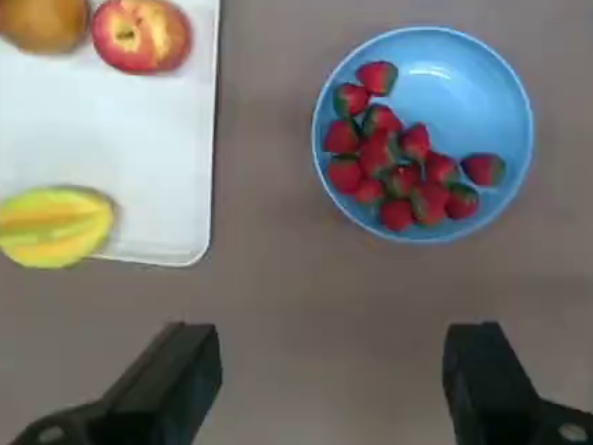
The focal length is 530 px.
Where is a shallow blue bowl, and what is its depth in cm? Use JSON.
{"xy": [455, 86], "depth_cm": 48.2}
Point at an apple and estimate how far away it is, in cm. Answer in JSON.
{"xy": [141, 36], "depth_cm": 43.1}
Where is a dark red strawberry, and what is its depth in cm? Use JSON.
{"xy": [380, 74], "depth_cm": 45.5}
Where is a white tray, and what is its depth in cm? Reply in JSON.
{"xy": [59, 121], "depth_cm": 49.7}
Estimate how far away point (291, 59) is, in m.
0.48
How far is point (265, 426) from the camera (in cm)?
58.6
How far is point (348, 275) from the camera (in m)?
0.54
